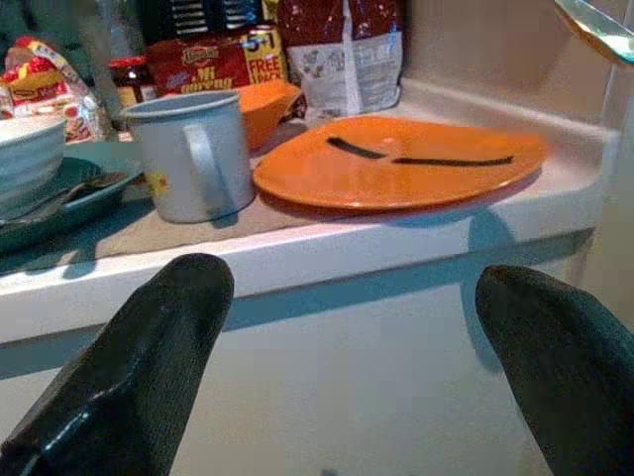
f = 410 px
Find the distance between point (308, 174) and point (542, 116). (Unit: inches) Around 7.7 in.
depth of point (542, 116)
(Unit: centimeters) Around 32.5 cm.
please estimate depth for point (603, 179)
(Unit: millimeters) Around 276 mm.
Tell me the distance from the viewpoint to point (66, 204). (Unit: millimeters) Around 250 mm.
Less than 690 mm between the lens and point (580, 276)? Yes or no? Yes.
